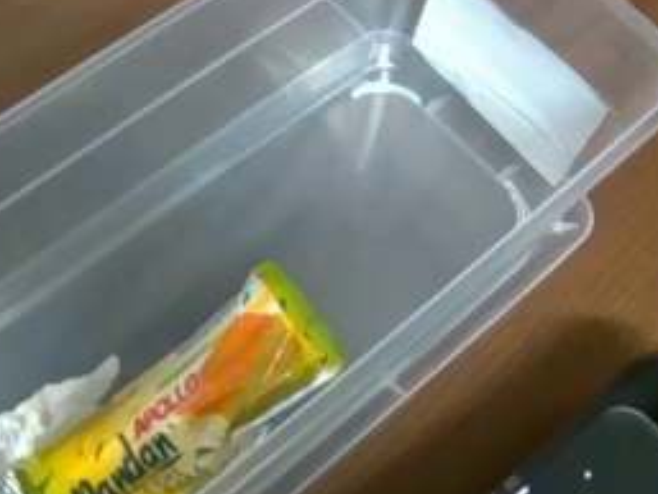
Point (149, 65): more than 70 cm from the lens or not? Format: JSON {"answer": false}
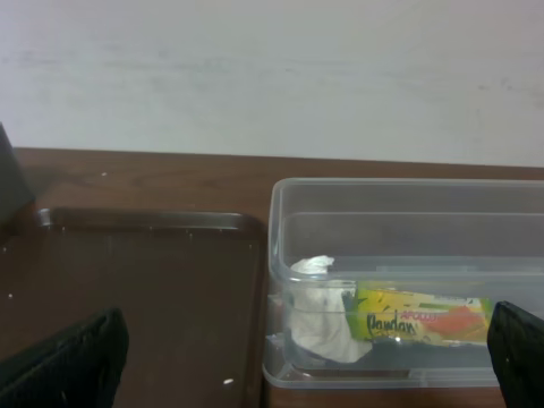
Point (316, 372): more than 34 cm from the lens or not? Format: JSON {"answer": false}
